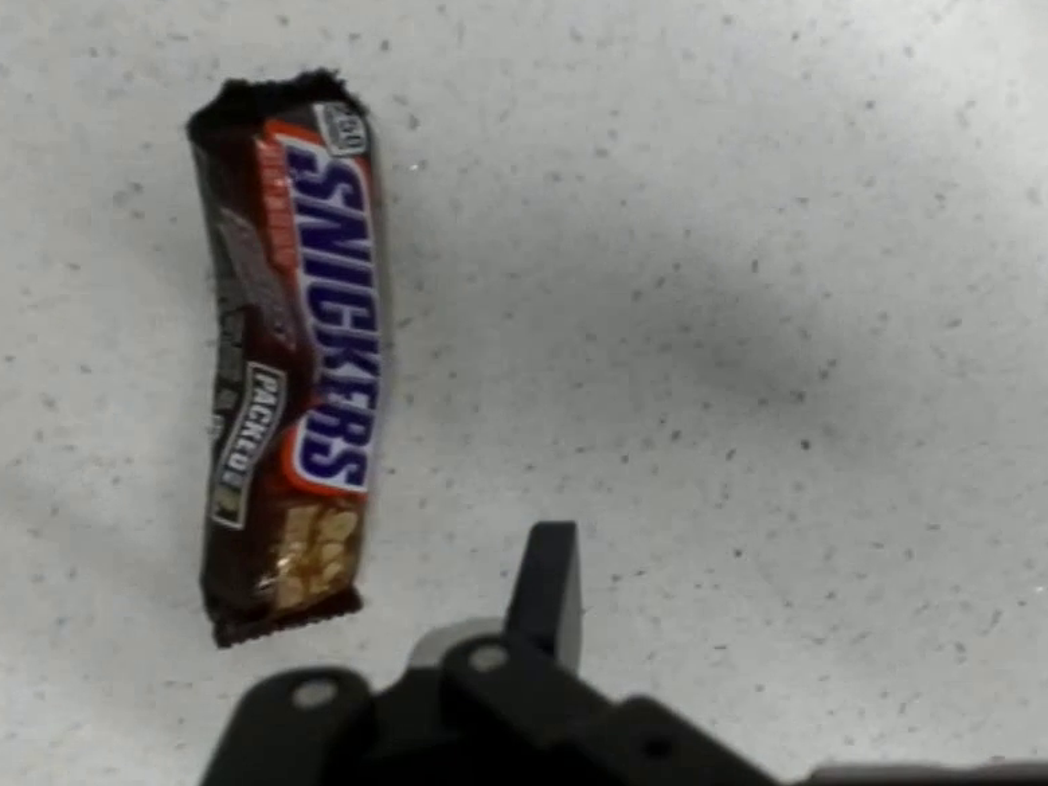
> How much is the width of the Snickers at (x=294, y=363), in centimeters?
3.9
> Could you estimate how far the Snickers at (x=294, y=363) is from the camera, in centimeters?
21.0
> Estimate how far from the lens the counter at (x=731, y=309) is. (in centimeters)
21.9
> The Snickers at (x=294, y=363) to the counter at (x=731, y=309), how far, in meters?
0.095
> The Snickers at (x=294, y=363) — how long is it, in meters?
0.120
